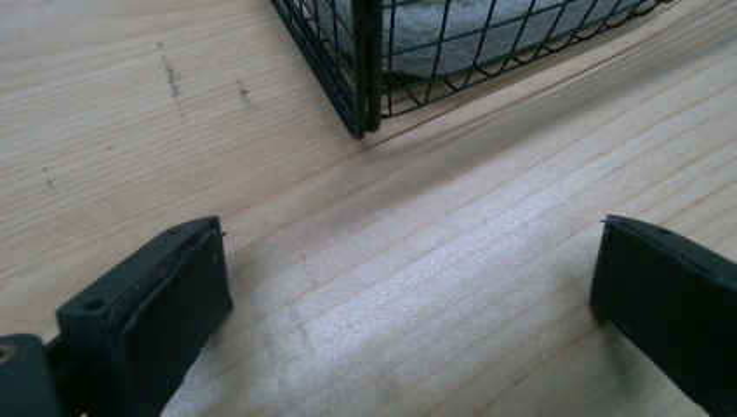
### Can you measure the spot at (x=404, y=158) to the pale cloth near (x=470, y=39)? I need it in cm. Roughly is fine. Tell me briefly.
Estimated: 4 cm.

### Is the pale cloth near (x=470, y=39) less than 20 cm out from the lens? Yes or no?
Yes

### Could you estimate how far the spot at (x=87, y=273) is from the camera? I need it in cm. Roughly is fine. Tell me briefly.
Estimated at 10 cm.

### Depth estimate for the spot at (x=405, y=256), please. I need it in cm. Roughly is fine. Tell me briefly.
That's 10 cm.

